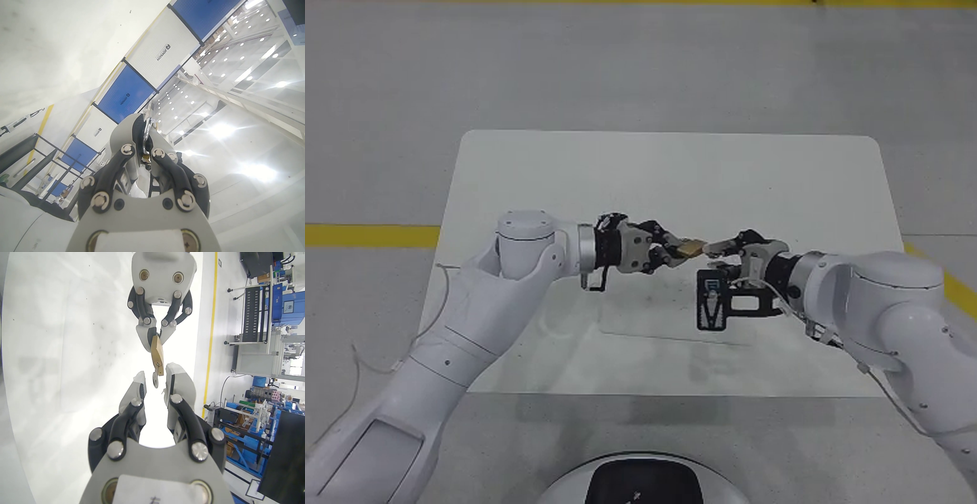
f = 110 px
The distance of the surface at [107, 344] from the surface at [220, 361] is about 2.6m.
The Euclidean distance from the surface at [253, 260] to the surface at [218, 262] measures 1.8m.
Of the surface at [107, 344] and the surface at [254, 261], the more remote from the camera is the surface at [254, 261].
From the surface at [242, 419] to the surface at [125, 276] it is 3.5m.
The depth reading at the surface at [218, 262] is 1.9m.
